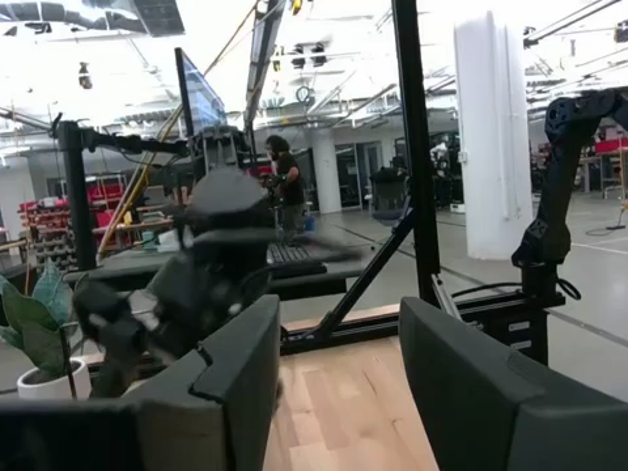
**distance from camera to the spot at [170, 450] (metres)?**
0.039 metres

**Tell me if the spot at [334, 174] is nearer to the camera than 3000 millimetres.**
No

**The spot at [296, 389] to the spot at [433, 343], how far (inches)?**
19.9 inches

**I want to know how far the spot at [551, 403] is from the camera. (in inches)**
2.3 inches

